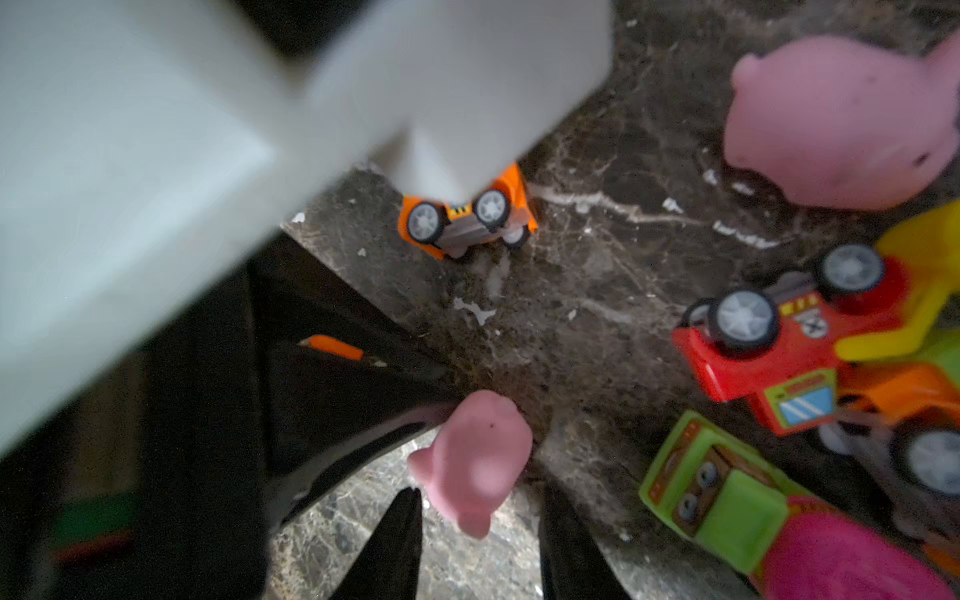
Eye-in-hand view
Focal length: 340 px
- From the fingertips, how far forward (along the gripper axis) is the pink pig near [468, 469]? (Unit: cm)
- 1.0 centimeters.
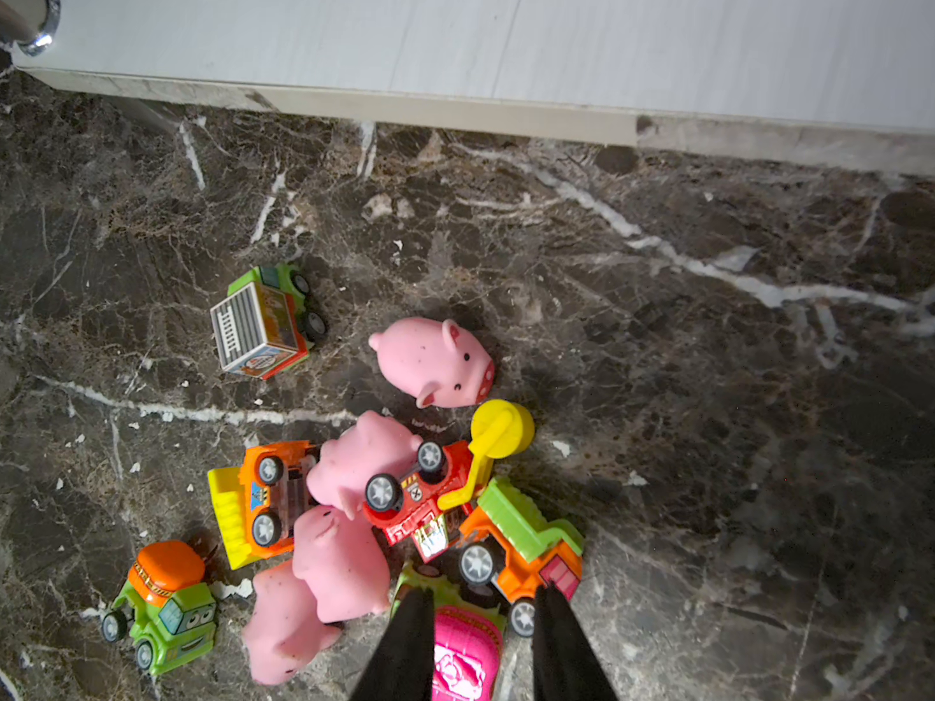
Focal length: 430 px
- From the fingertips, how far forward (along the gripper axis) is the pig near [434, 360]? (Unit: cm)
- 8.3 centimeters.
